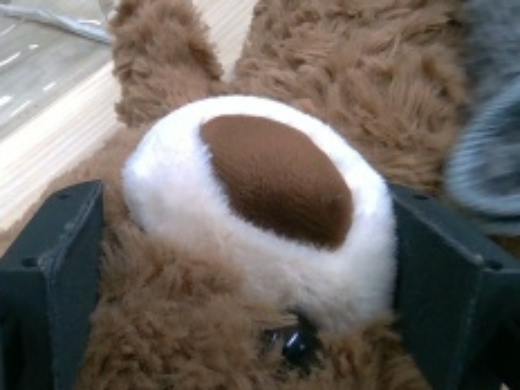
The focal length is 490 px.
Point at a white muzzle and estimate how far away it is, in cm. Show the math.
Location: (279, 184)
Edge pixels: (151, 130), (394, 269)
Size in pixels = sqrt((394 - 151)**2 + (269 - 130)**2) = 280 px
True size ~ 5.3 cm
Distance from the camera = focal length * true size / size in pixels = 490 * 5.3 / 280 = 9.3 cm
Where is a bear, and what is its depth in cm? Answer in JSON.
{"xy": [164, 285], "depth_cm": 8.7}
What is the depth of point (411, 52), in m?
0.136
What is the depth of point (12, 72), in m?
0.344
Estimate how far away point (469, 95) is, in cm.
12.6
